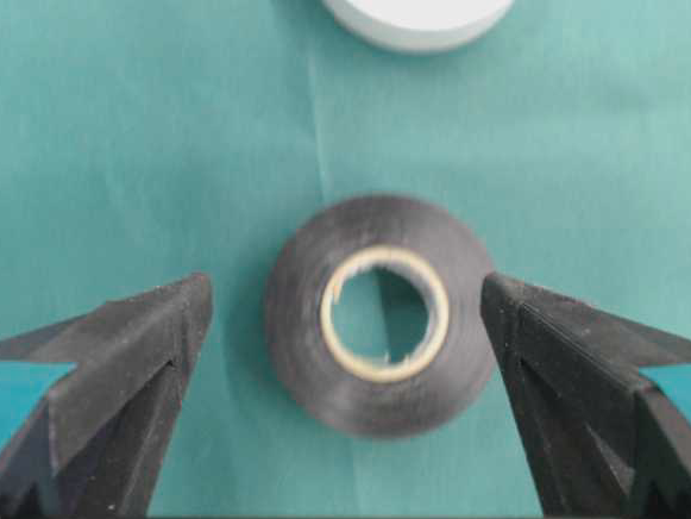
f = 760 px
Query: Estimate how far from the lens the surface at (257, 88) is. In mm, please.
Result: approximately 241 millimeters
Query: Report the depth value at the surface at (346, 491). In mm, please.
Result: approximately 227 millimeters
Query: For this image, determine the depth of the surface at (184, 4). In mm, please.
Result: approximately 243 millimeters
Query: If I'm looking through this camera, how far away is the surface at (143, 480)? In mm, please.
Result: approximately 132 millimeters
